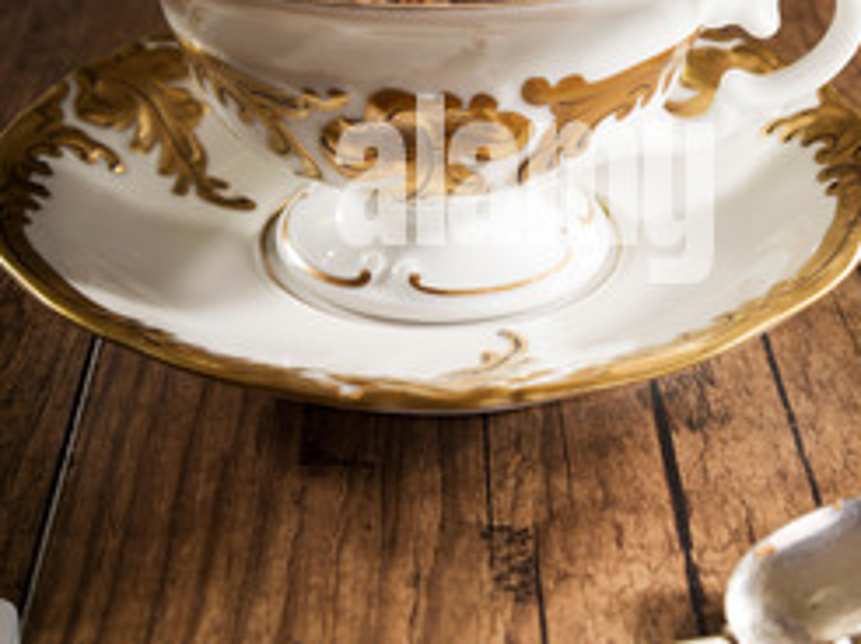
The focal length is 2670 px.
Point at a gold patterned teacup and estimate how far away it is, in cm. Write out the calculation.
Location: (467, 82)
Edges: (208, 103), (859, 40)
Span in the image = √((859 - 208)² + (103 - 40)²) = 654 px
Real span ≈ 11.1 cm
Depth = focal length × real span / span in the image = 2670 × 11.1 / 654 = 45.3 cm
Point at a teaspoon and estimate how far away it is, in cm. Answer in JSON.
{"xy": [761, 614], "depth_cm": 39.2}
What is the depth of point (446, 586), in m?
0.401
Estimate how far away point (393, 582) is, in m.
0.401
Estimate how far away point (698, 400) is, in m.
0.446
